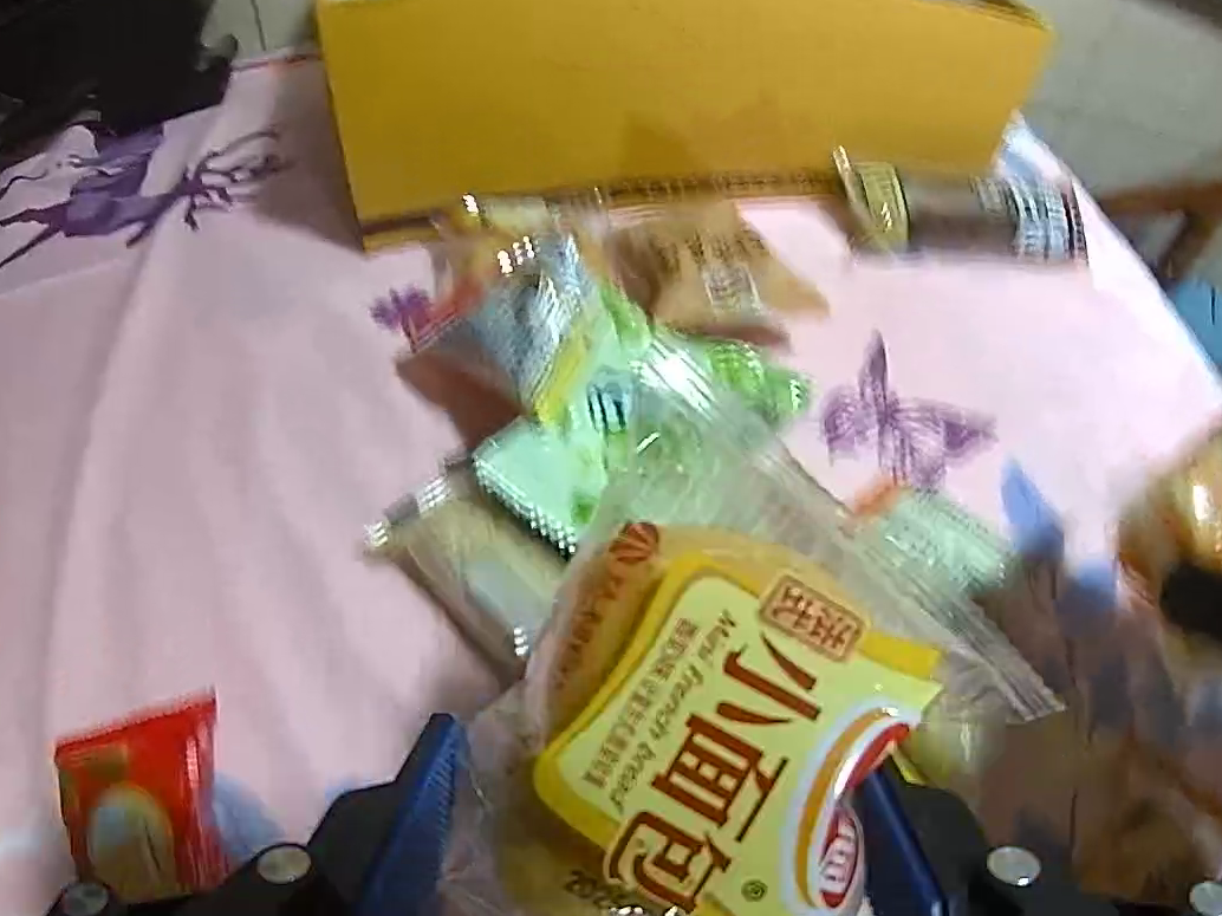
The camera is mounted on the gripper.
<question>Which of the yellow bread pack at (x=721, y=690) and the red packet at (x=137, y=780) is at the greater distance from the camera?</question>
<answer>the red packet</answer>
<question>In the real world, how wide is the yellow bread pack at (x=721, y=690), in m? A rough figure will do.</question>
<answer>0.04 m</answer>
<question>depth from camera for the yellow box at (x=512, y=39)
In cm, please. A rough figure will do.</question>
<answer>22 cm</answer>
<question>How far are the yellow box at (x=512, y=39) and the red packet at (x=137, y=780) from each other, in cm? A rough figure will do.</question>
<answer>27 cm</answer>
